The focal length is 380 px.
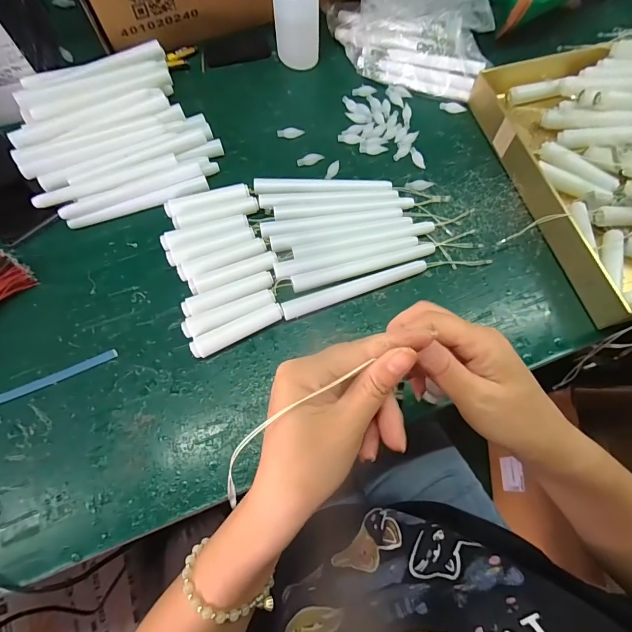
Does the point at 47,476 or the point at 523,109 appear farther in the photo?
the point at 523,109

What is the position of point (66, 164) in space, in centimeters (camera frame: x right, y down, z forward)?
(-26.3, -15.9, 40.1)

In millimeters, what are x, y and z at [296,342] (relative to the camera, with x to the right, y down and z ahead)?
(-19, 25, 361)

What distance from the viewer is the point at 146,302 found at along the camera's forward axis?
0.376m

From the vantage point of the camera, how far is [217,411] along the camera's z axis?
13.40 inches

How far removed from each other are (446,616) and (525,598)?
52 mm

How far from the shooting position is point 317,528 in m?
0.504

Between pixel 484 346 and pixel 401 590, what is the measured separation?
22.0 cm

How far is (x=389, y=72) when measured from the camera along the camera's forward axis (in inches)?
18.37

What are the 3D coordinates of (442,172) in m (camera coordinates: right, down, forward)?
(0.144, -0.163, 0.429)

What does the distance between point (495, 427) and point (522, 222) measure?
0.278 meters

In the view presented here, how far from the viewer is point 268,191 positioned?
0.406 m

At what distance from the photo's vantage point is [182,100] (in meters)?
0.470

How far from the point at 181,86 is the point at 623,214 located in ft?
1.701

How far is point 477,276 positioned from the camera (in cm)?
38.4

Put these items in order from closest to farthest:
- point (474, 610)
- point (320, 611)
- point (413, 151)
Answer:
point (474, 610) < point (320, 611) < point (413, 151)

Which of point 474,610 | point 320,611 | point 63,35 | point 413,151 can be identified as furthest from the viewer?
point 63,35

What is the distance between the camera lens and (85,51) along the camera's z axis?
1.647 ft

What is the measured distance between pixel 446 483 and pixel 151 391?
1.299 ft

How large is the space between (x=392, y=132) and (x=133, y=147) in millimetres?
291

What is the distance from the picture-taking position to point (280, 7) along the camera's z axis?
1.446 ft

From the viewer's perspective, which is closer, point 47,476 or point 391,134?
point 47,476

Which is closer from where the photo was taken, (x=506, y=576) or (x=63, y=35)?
(x=506, y=576)
